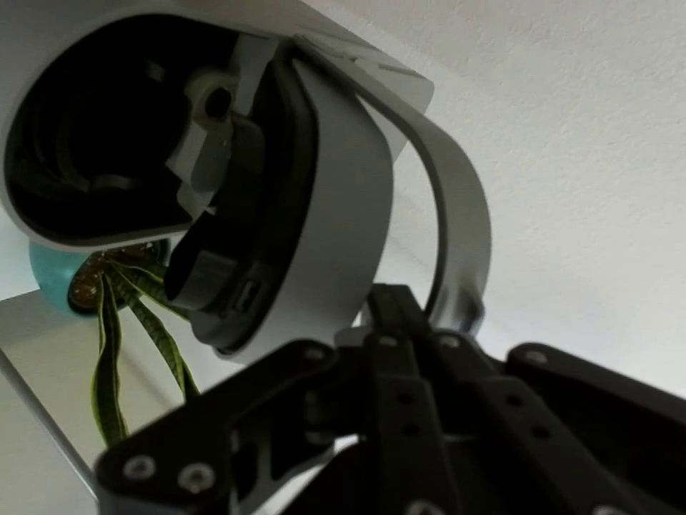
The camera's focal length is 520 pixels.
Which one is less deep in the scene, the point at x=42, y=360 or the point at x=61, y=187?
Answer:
The point at x=61, y=187.
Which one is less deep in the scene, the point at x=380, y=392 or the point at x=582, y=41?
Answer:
The point at x=380, y=392.
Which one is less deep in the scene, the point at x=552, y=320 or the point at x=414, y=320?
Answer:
The point at x=414, y=320.
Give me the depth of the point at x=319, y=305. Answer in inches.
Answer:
7.0 inches.
